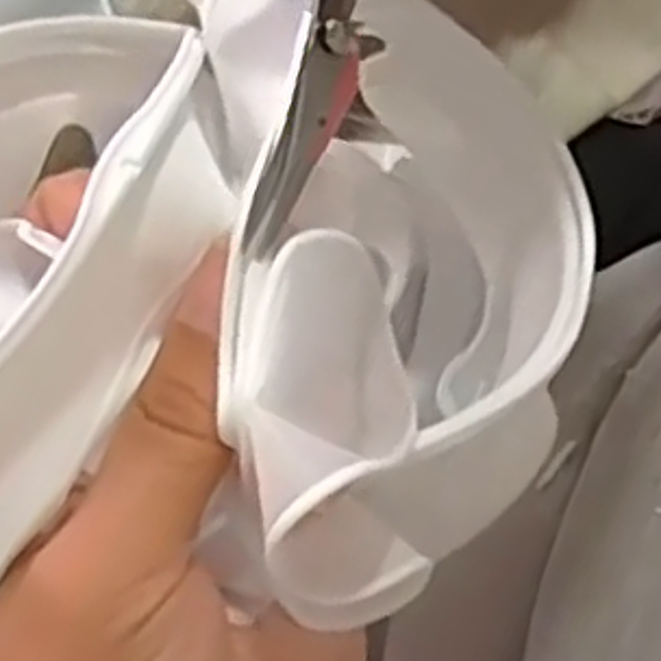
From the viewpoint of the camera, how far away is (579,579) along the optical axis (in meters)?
0.340

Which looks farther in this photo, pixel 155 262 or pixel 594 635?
pixel 594 635

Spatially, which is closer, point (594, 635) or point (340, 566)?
point (340, 566)

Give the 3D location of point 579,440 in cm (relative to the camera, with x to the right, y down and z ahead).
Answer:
(7.3, 3.2, 36.9)

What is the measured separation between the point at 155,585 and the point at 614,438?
7.32 inches

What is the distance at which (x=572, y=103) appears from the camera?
47.1 cm

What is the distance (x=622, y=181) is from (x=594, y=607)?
193 millimetres

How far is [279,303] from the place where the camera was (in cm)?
20.2

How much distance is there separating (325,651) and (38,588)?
0.056 metres

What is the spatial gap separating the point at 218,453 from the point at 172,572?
2.0 cm

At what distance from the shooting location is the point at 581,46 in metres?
0.482

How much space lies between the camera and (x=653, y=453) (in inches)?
13.17

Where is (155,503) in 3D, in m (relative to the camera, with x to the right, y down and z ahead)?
(-0.027, 0.027, 0.199)

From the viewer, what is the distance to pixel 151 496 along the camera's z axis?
0.654 ft

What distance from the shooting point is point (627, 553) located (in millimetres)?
328

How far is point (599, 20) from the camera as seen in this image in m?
0.487

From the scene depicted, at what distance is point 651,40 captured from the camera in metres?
0.490

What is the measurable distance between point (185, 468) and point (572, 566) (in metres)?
0.175

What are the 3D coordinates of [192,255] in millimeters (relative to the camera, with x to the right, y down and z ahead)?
(-23, -13, 212)

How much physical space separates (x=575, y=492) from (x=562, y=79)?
0.606 ft
